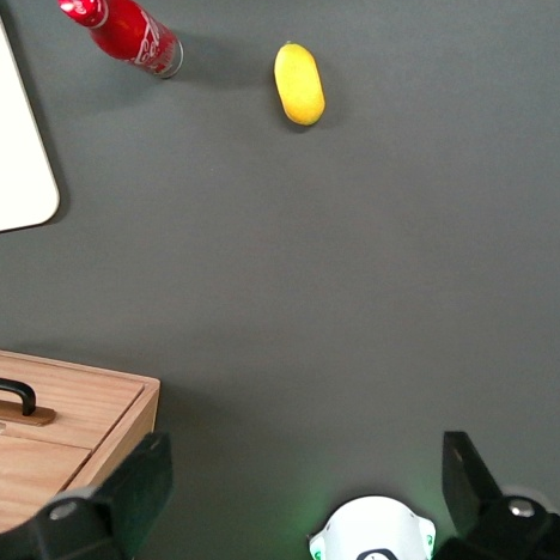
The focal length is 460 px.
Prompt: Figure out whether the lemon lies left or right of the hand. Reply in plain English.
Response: Left, I think.

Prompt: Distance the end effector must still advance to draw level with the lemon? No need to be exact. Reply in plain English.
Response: 36 cm along the approach axis.

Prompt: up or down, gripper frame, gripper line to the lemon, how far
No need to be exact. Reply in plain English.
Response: That's 22 cm up, gripper frame.

